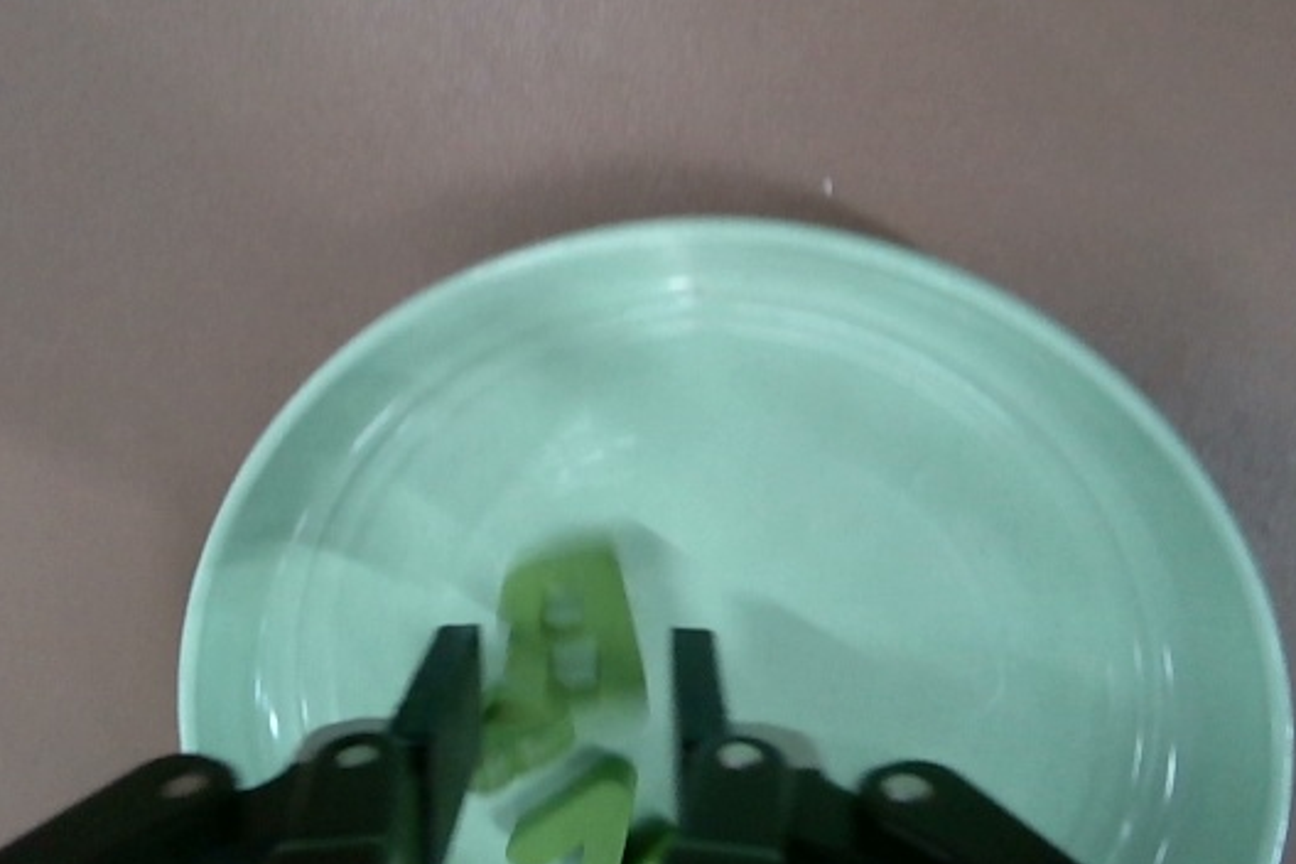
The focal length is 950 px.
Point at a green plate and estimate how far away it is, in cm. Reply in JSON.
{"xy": [948, 543], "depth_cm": 17.9}
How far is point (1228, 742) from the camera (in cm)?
16.8
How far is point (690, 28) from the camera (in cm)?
17.3
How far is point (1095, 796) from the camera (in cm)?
18.2
